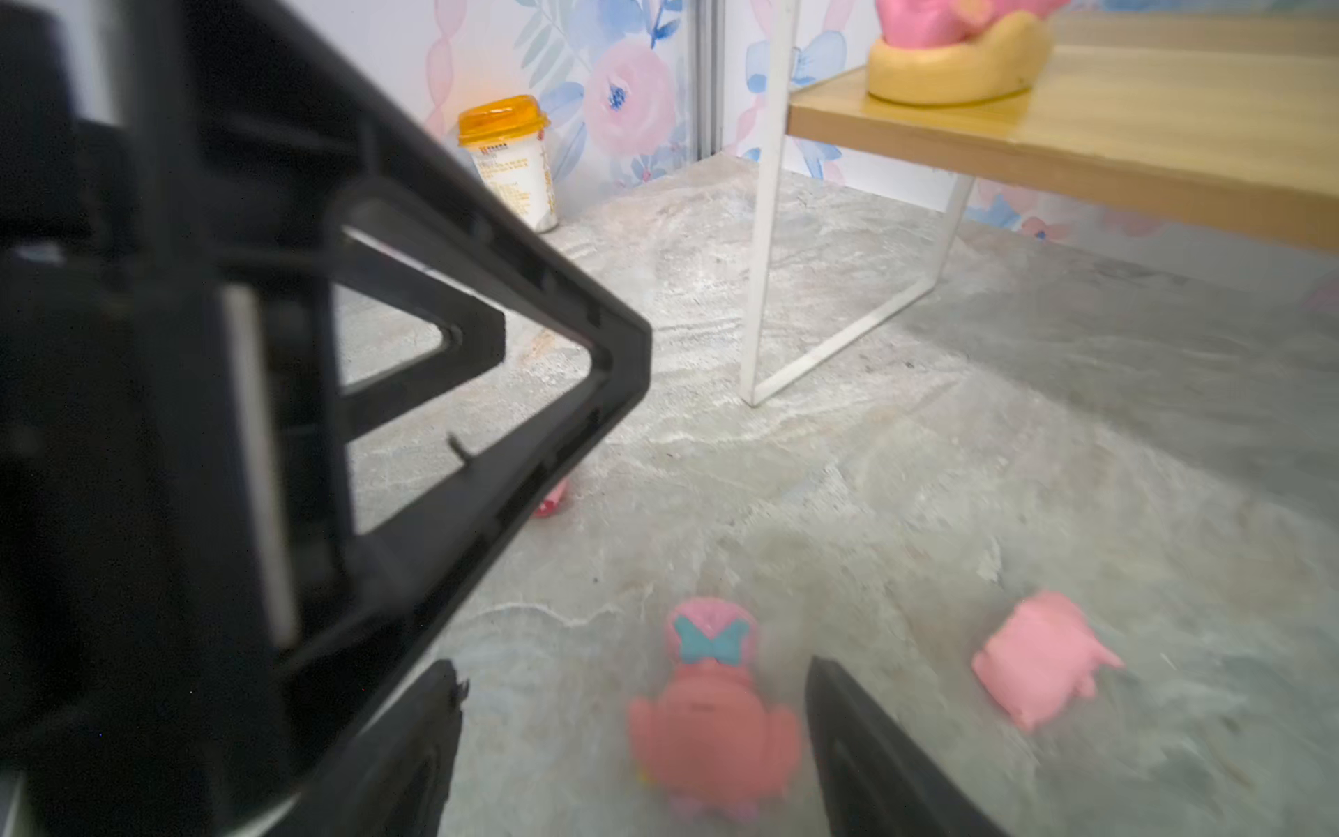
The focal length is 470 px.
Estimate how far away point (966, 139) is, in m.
0.151
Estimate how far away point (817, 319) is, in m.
0.363
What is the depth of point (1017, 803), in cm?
16.1
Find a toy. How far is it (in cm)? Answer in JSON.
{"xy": [713, 745], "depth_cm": 15.1}
